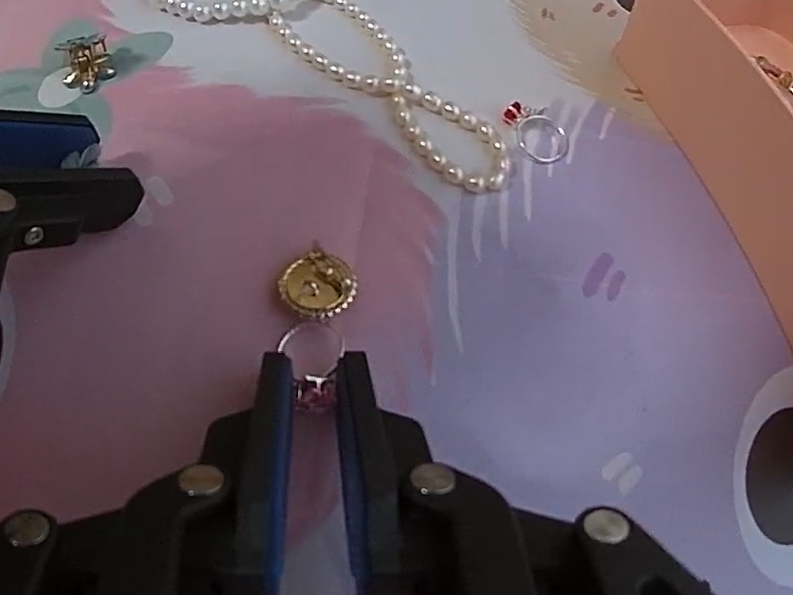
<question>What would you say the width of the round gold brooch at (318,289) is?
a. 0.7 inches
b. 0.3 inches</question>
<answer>a.</answer>
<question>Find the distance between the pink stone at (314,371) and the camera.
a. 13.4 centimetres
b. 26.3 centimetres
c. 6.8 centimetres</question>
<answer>a.</answer>
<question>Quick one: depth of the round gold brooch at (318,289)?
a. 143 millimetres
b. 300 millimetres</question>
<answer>a.</answer>
